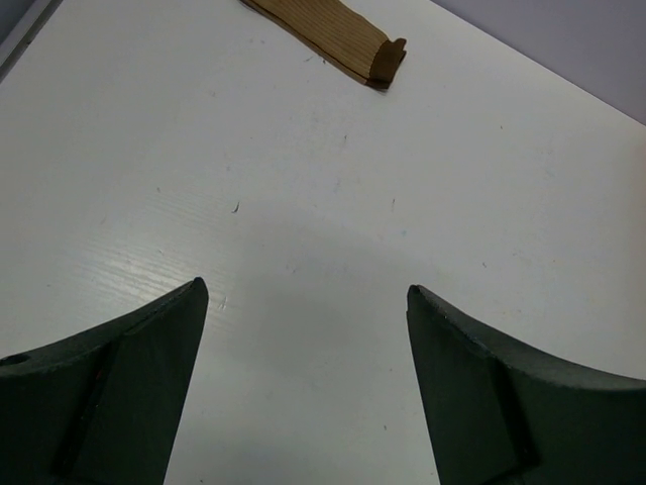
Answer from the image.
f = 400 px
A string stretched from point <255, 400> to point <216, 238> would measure 14.3 cm.
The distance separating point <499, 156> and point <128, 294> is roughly 44.4 cm.
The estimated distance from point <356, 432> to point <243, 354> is 12.3 cm.
